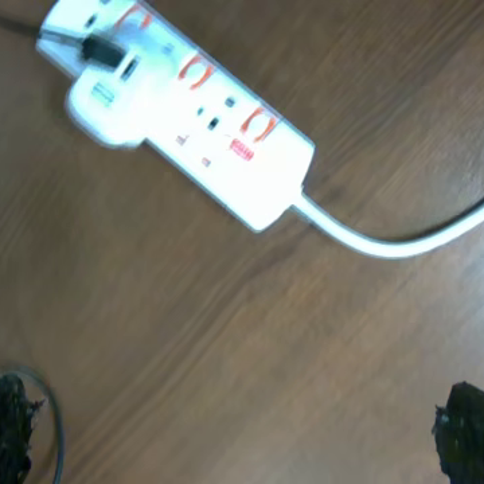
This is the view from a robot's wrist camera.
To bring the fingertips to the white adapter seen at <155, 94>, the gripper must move 0.05 m to the left, 0.04 m up and 0.21 m forward.
